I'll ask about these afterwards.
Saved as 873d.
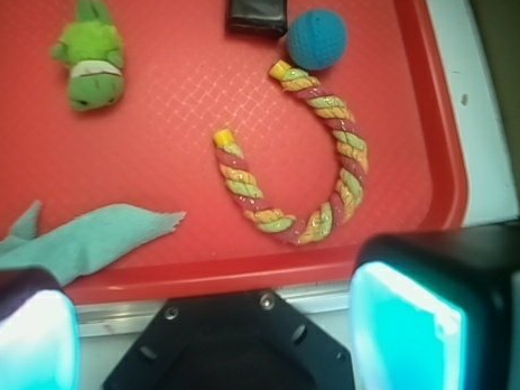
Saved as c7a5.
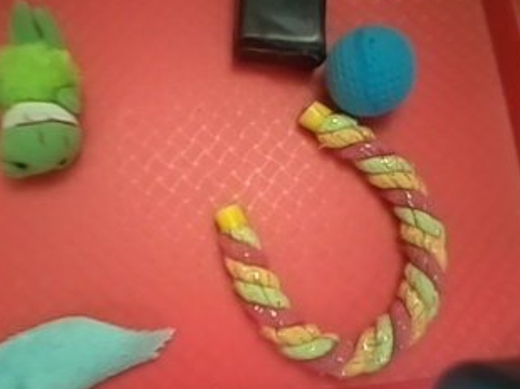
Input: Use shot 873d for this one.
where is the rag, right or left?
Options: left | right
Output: left
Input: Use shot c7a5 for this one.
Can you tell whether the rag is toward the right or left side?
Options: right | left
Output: left
